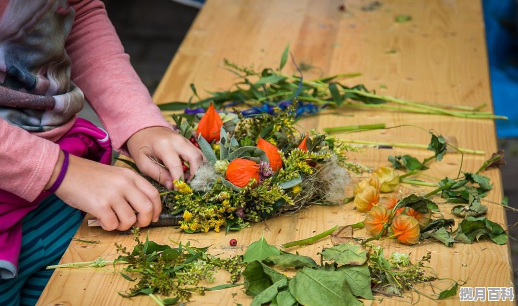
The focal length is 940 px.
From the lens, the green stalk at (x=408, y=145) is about 1.35 m away.
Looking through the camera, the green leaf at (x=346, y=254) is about 1.04 m away.
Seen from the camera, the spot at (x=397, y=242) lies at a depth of 1.12 m.
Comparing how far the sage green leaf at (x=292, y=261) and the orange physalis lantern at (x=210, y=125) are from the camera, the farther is the orange physalis lantern.
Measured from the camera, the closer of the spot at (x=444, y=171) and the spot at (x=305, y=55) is the spot at (x=444, y=171).
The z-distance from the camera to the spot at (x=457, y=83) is 1.56 m.
